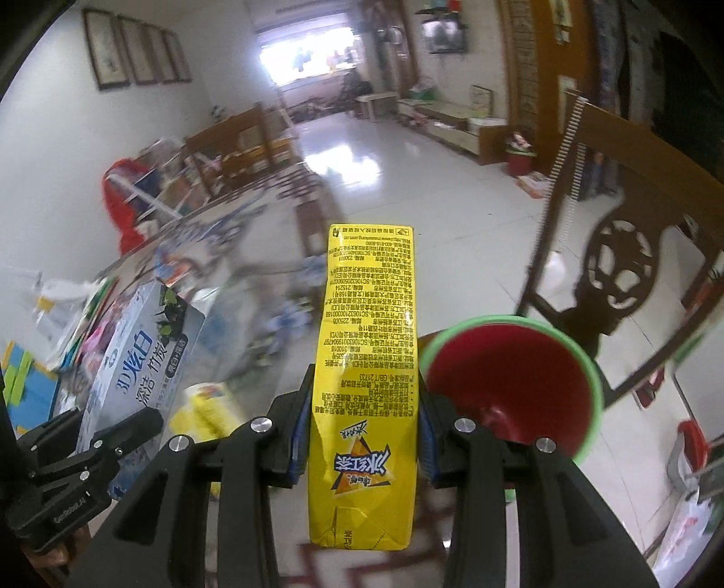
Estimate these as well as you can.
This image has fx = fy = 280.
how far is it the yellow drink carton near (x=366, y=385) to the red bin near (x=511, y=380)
41.2 centimetres
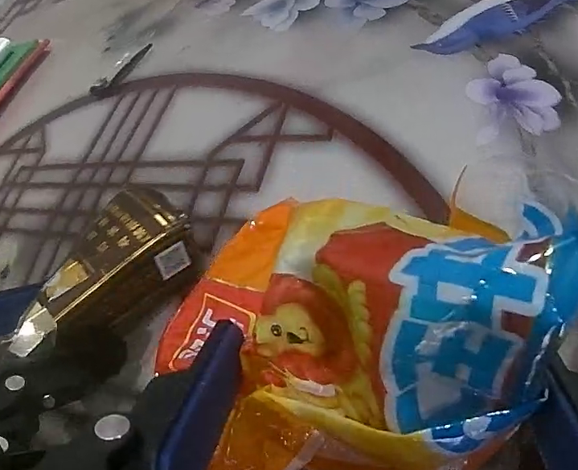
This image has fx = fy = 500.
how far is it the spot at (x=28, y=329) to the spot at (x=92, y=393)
4.3 centimetres
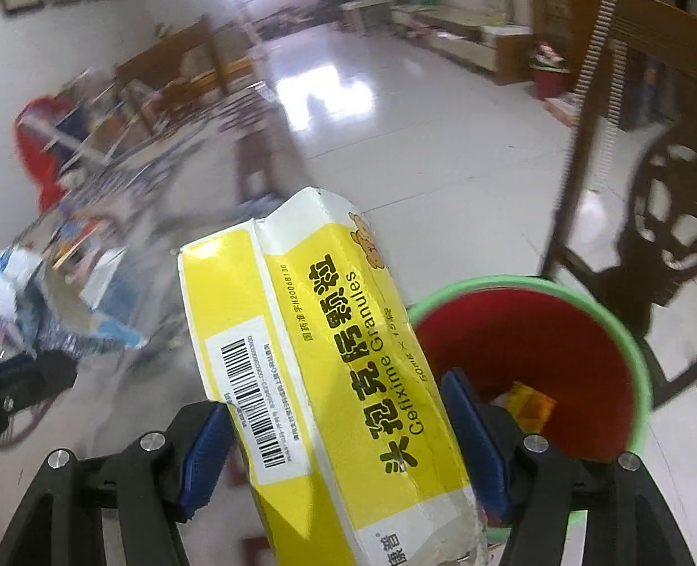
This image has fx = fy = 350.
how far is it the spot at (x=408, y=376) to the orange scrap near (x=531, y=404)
38.0 centimetres
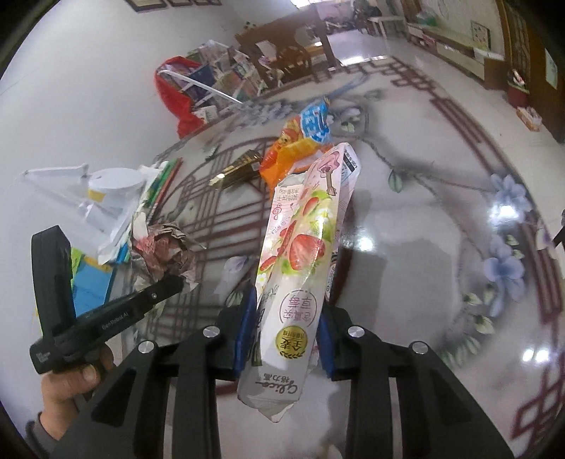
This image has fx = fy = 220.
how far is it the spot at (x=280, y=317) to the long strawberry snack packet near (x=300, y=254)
3.1 centimetres
